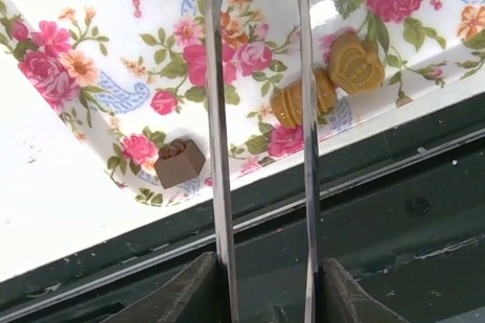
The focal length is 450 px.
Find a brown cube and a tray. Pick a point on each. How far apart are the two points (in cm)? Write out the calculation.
Brown cube: at (180, 162), depth ≈ 22.9 cm
Tray: at (70, 73), depth ≈ 21.7 cm
Gap in the image plane ≈ 6.6 cm
Depth gap = 22.9 − 21.7 = 1.2 cm
Total distance = √(gap in the image plane² + depth gap²) = √(6.6² + 1.2²) = 6.7 cm
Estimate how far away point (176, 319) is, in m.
0.090
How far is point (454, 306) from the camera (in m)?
0.332
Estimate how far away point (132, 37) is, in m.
0.209
